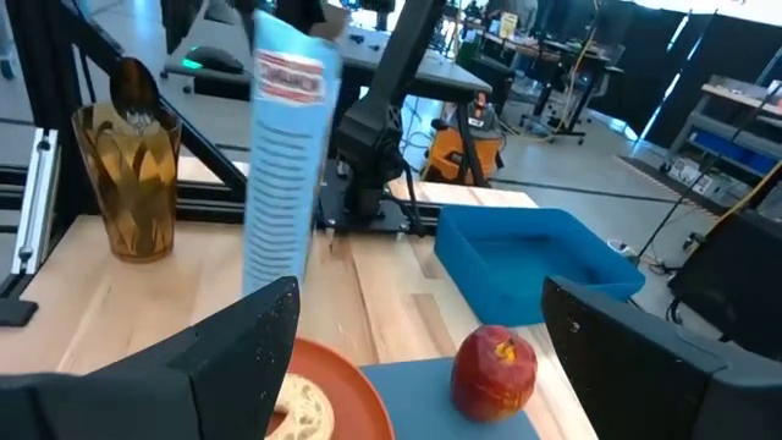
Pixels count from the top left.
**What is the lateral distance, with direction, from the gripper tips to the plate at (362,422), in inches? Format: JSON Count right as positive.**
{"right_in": -1.3}

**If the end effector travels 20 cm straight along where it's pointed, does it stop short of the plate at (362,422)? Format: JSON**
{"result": false}

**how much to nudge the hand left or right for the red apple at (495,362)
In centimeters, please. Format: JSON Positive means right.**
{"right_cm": 7.9}

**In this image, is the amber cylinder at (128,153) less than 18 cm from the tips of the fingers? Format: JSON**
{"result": false}

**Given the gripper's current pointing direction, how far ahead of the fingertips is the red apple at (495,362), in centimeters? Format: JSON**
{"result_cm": 17.5}

